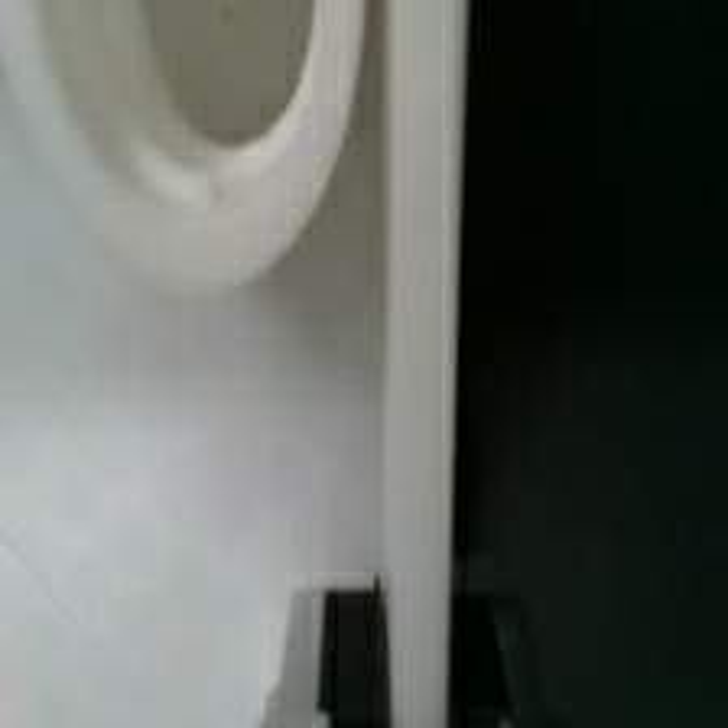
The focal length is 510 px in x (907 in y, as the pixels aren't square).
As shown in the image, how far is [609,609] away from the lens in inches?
3.89

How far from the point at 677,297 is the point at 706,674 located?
47mm

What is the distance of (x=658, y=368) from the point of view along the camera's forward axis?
8.9 centimetres

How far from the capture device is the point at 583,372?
0.089m

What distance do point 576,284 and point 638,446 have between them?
0.022 m

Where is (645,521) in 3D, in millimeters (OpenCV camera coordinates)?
(51, 17, 95)

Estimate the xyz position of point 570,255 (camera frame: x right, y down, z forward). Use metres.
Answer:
(0.033, -0.010, 0.084)

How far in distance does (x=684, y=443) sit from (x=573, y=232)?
0.031m

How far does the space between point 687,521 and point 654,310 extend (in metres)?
0.025

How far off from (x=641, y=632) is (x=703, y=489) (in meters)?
0.019

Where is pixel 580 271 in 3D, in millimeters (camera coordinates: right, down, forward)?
(35, -8, 85)

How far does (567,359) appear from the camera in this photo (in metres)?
0.088

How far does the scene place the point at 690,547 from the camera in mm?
96

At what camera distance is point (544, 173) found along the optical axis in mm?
82

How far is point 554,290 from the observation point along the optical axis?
8.6 centimetres

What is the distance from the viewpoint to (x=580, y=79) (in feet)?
0.259

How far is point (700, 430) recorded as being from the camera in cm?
9.1
